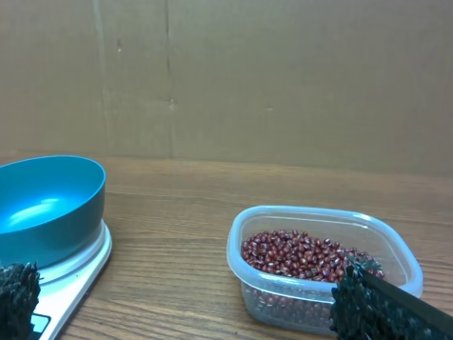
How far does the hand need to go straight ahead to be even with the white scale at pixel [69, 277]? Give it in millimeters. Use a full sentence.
Counting only the direction the gripper points, the white scale at pixel [69, 277] is ahead of the jaw tips by 171 millimeters.
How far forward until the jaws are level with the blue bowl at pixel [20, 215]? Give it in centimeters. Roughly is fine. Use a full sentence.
In the pointing direction, the distance still to close between the jaws and the blue bowl at pixel [20, 215] is 26 centimeters.
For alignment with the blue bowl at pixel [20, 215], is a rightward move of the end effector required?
No.
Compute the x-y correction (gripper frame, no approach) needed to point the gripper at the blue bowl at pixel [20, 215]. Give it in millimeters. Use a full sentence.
In gripper coordinates, pointing the fingers straight at the blue bowl at pixel [20, 215] calls for a shift of 218 millimeters to the left and 147 millimeters down.
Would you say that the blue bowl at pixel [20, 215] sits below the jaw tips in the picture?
No.
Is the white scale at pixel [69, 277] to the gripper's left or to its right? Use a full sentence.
To grasp the white scale at pixel [69, 277], the jaws have to slide left.
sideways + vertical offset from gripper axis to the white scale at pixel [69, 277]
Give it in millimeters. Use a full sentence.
In gripper coordinates, pointing the fingers straight at the white scale at pixel [69, 277] calls for a shift of 127 millimeters to the left and 166 millimeters down.
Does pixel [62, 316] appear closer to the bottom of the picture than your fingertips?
Yes.
